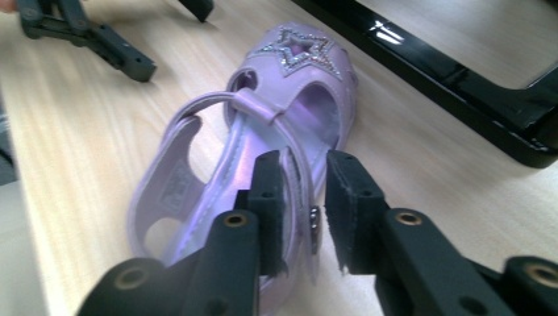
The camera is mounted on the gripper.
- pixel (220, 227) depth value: 67 mm
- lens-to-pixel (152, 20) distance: 252 mm
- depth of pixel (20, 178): 166 mm
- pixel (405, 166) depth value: 159 mm
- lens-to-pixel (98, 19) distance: 256 mm
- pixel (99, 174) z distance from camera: 165 mm
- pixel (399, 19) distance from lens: 237 mm
